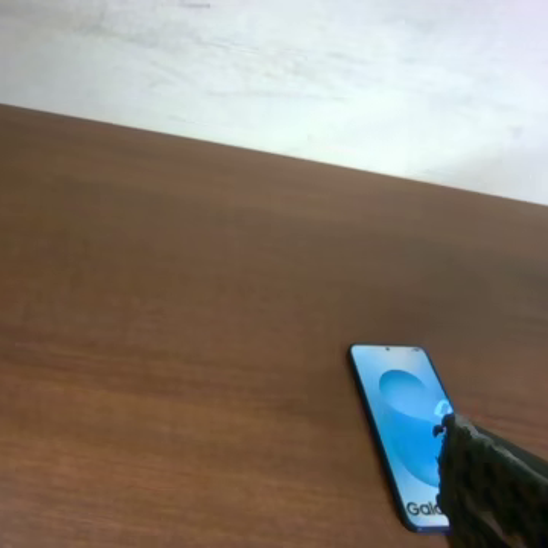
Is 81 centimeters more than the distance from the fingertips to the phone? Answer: yes
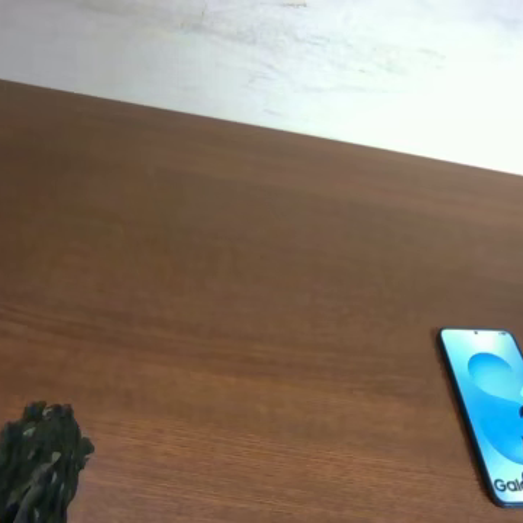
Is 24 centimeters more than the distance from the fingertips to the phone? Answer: no
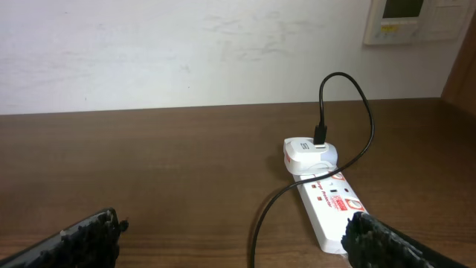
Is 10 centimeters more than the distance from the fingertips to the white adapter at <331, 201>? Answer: no
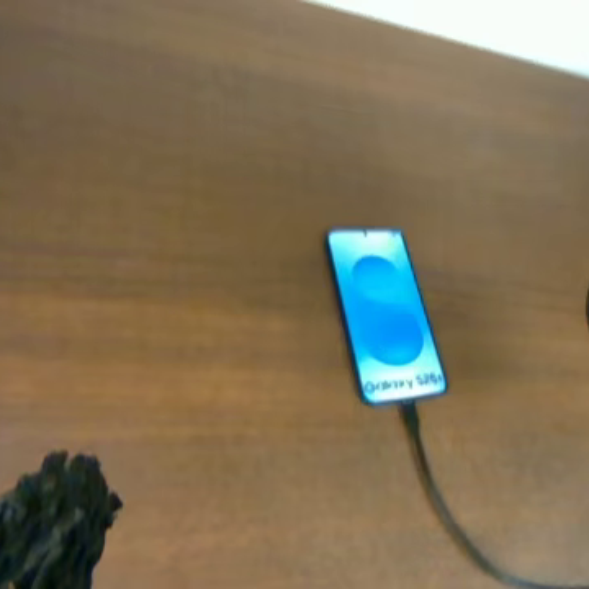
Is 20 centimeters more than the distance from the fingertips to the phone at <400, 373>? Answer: no
